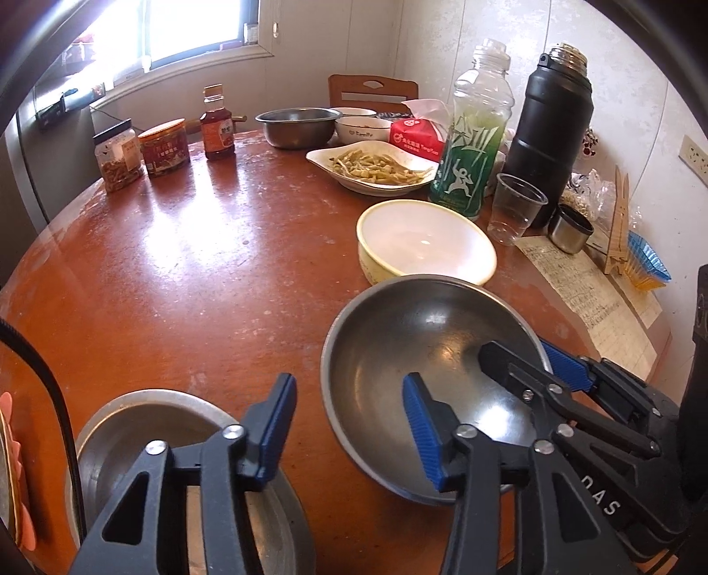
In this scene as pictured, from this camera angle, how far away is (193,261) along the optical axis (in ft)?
0.76

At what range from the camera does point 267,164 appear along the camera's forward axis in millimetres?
388

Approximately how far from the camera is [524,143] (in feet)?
0.84

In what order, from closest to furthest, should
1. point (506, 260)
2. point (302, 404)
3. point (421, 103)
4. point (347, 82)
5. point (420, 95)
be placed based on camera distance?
point (302, 404), point (506, 260), point (421, 103), point (347, 82), point (420, 95)

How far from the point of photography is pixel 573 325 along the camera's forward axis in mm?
215

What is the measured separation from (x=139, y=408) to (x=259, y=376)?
0.270 feet

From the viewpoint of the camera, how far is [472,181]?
257mm

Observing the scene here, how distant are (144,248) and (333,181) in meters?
0.26

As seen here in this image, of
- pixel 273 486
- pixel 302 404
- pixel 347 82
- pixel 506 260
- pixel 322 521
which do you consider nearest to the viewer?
pixel 273 486

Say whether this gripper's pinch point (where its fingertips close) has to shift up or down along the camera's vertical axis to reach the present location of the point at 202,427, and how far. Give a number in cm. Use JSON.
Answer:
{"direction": "down", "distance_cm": 2.4}

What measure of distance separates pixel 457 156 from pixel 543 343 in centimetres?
21.7

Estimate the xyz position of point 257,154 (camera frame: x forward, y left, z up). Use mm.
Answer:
(422, 173, 286)

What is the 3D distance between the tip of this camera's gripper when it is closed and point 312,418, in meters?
0.04

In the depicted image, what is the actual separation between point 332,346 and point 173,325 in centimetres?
15.1

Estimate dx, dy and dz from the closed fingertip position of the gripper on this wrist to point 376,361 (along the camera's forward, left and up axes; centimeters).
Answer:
(0.5, -1.3, 0.8)

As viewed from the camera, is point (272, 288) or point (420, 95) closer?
point (272, 288)

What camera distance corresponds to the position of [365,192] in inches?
12.41

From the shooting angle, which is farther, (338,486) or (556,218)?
(556,218)

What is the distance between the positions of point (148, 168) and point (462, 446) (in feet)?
1.98

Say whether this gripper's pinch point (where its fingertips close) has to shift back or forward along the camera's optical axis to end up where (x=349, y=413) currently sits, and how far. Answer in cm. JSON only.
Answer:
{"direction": "back", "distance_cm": 1.9}

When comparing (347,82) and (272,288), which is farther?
(347,82)

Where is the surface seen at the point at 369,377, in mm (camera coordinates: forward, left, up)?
(131, -9, -34)

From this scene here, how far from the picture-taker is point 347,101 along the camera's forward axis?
0.90m

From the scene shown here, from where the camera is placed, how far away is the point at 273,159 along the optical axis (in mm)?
406

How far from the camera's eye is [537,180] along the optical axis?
0.27m

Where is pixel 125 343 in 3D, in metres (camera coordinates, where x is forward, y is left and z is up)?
(0.167, 0.188, -0.029)

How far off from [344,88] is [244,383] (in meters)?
1.20
